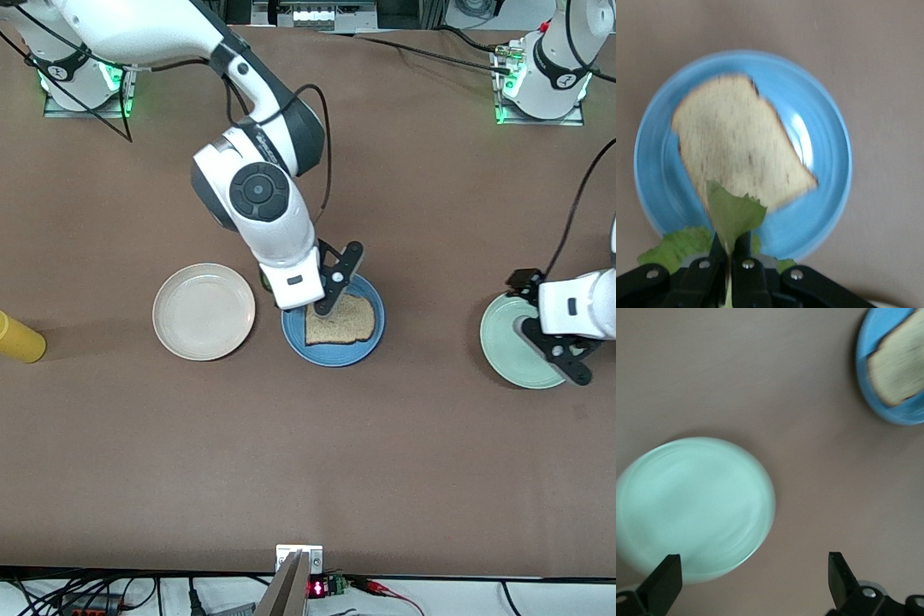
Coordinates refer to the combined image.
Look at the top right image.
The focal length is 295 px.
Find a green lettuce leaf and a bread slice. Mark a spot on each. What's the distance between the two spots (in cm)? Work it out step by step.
Green lettuce leaf: at (734, 211), depth: about 14.5 cm
Bread slice: at (737, 146), depth: about 25.7 cm
Difference in the image plane: about 2.9 cm
Depth difference = 25.7 - 14.5 = 11.2 cm
Straight-line distance = sqrt(difference in the image plane^2 + depth difference^2) = sqrt(2.9^2 + 11.2^2) = 11.6 cm
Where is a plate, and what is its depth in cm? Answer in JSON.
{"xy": [830, 143], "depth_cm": 26.4}
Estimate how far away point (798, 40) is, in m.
0.285
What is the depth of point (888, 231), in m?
0.276
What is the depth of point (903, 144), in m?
0.276
